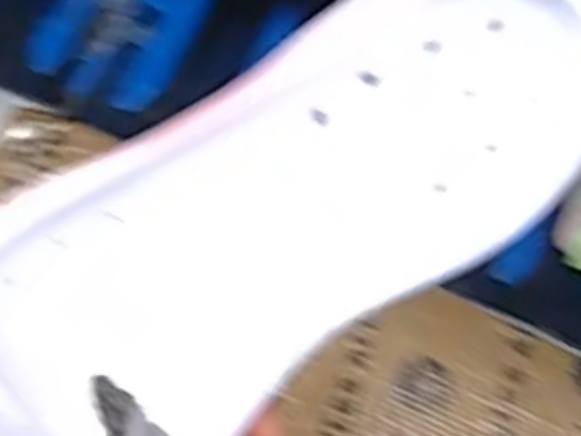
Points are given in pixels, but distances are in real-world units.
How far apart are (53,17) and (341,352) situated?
12.06 inches

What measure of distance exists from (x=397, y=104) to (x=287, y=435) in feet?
1.162

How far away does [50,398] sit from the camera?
0.325 meters

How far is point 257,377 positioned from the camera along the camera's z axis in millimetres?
322

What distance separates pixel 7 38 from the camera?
74.7cm

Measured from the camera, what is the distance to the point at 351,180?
1.088 feet

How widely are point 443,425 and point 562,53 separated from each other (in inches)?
13.81

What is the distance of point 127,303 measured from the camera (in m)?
0.329

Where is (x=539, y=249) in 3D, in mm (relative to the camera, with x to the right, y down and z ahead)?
(160, 20, 707)

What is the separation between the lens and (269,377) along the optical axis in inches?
12.66

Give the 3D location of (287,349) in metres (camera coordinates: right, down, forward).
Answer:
(-0.001, 0.039, 0.321)

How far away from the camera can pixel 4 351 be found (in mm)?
321

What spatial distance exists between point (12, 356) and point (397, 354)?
0.371 metres

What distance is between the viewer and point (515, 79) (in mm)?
345

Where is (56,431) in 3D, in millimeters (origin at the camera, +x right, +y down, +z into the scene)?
(-70, 64, 325)

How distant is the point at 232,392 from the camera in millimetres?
323
